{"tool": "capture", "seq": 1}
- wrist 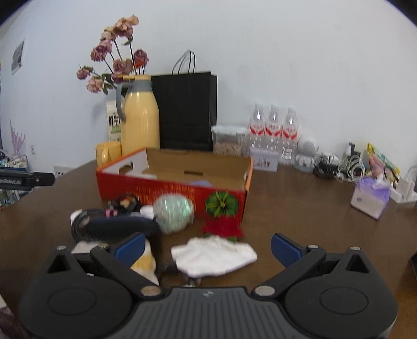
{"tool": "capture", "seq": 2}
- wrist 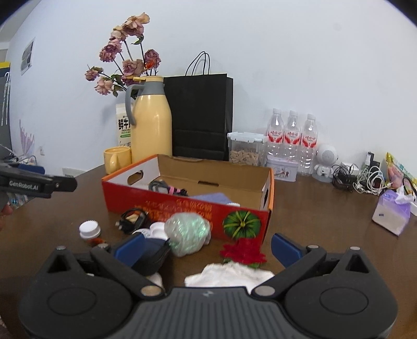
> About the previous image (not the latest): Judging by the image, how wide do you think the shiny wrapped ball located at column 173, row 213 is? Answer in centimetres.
6.7
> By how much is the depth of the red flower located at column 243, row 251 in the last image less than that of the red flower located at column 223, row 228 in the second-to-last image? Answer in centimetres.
3.9
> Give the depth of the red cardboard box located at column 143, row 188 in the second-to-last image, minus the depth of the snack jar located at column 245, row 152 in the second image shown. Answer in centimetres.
-24.9
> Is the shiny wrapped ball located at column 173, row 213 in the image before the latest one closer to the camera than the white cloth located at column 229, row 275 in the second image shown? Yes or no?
No
